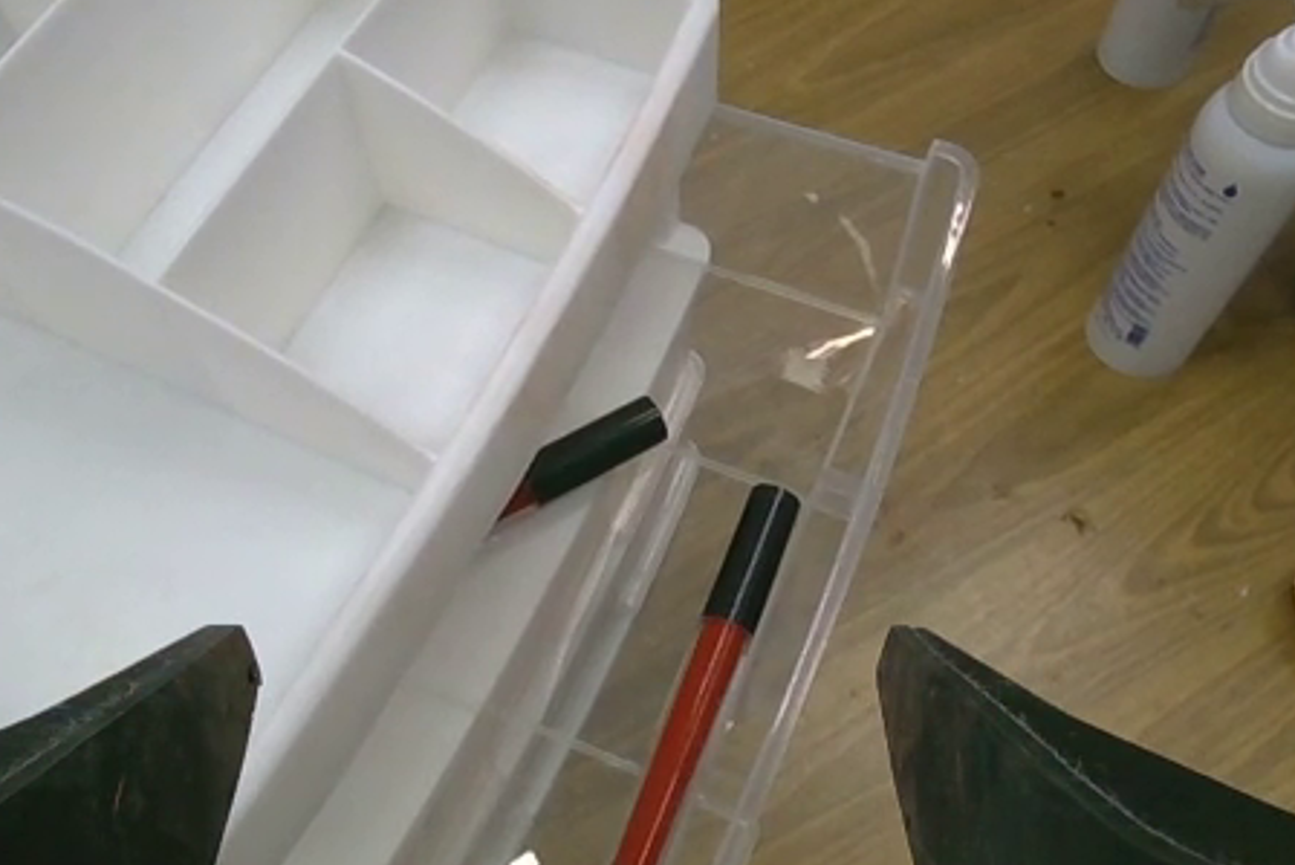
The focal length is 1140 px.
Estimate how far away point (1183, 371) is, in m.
0.467
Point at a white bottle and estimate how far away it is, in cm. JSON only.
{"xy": [1261, 143], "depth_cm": 35.6}
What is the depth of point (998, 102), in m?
0.535
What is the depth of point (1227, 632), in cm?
41.8
